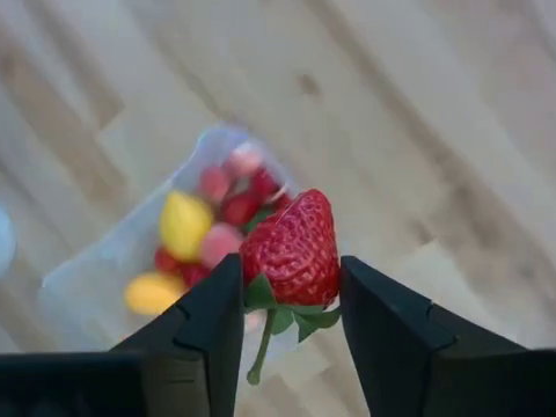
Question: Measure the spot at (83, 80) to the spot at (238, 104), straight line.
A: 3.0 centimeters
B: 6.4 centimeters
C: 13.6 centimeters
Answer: C

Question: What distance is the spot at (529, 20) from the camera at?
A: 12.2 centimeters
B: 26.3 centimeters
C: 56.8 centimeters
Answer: B

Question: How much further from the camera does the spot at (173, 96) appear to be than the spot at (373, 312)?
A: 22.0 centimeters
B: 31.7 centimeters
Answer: A

